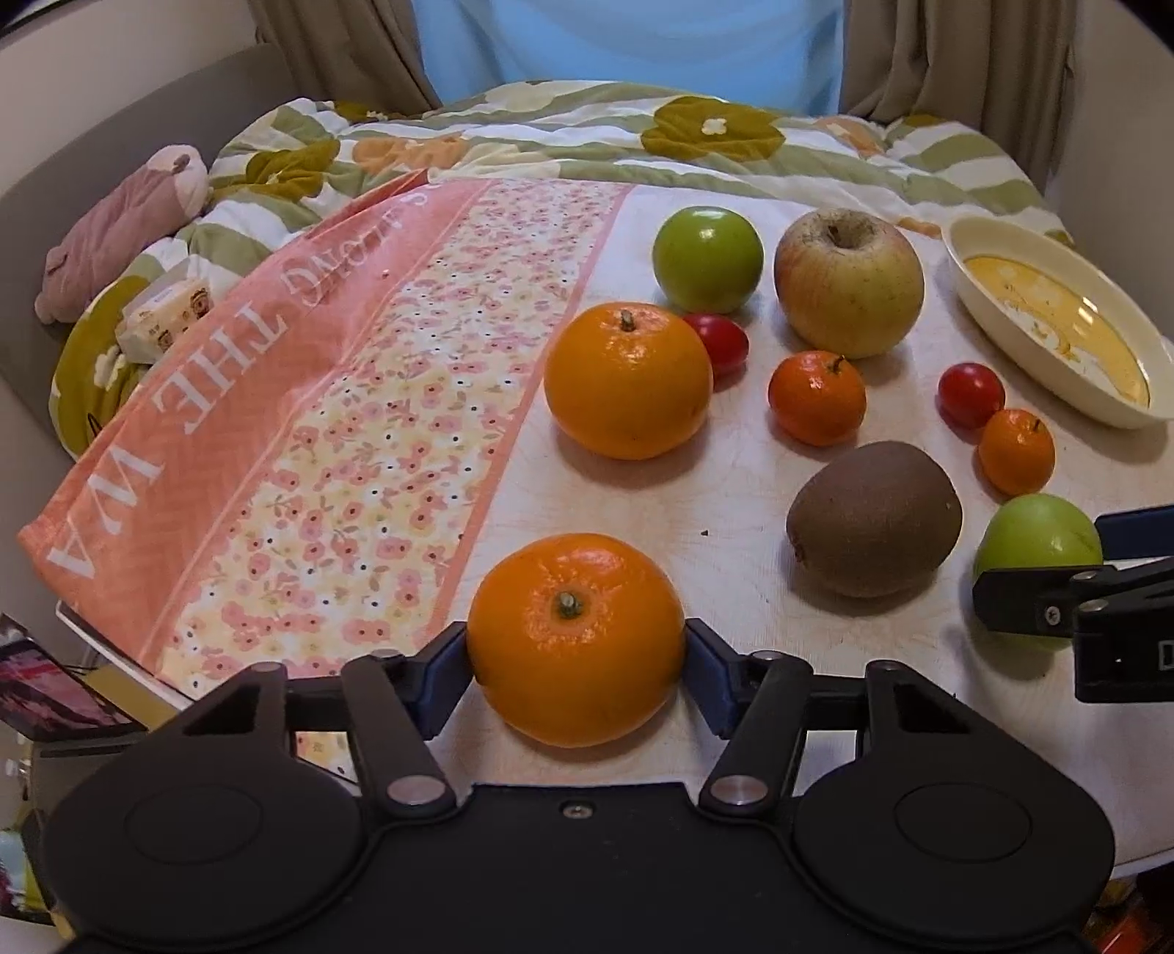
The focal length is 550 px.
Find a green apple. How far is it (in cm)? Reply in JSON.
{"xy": [706, 253], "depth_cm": 22.7}
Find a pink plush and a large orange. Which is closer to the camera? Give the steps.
Pink plush: at (161, 197), depth: about 62.4 cm
Large orange: at (577, 624), depth: about 12.7 cm
Compare the depths: 12.7 < 62.4
Closer to the camera: large orange
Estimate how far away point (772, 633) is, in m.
0.17
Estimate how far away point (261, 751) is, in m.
0.06
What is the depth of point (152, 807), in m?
0.04
